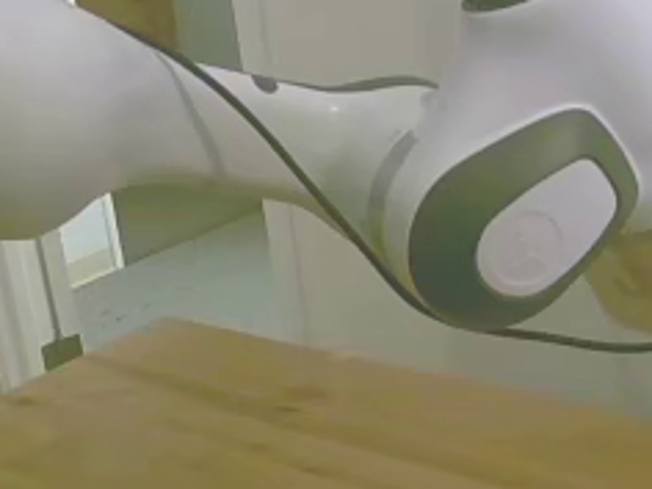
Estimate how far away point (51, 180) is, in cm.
40.4
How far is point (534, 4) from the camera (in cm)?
46.0
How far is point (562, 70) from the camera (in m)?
0.466
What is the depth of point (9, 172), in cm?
38.9
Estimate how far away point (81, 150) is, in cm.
41.1
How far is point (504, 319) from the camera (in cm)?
48.1
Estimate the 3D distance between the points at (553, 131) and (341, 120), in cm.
13.3
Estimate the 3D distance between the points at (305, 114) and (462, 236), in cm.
13.3
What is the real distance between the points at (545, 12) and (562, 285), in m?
0.118
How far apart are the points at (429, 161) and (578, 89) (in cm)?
7.1
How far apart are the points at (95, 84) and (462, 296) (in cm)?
17.9
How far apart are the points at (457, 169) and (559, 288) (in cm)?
7.1
